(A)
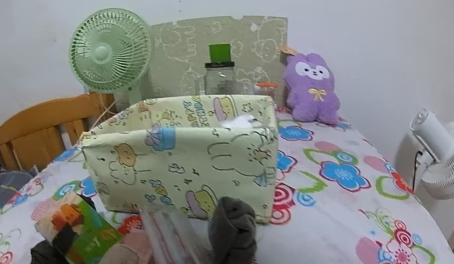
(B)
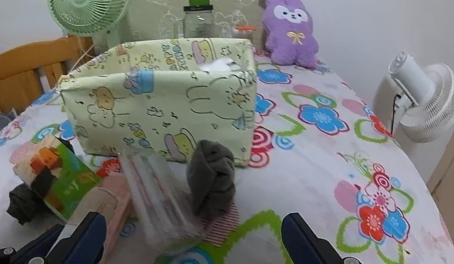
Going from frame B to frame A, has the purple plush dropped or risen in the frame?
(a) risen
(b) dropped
(b)
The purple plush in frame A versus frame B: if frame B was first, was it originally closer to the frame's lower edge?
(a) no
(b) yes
(a)
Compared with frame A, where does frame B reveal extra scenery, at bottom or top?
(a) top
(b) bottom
(b)
